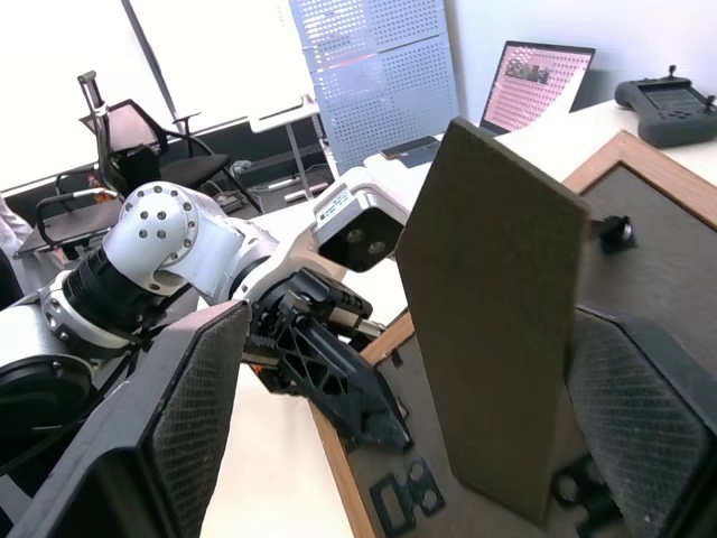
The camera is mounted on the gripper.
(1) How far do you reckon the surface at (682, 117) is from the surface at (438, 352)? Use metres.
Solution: Roughly 0.62 metres.
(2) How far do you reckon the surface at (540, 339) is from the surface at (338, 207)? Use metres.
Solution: Roughly 0.14 metres.
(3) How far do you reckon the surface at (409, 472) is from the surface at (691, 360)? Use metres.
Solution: Roughly 0.11 metres.
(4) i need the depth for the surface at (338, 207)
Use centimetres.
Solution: Roughly 21 centimetres.
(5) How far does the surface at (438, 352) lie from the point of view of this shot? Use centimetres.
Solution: Roughly 12 centimetres.
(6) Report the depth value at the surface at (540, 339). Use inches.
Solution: Roughly 3 inches.
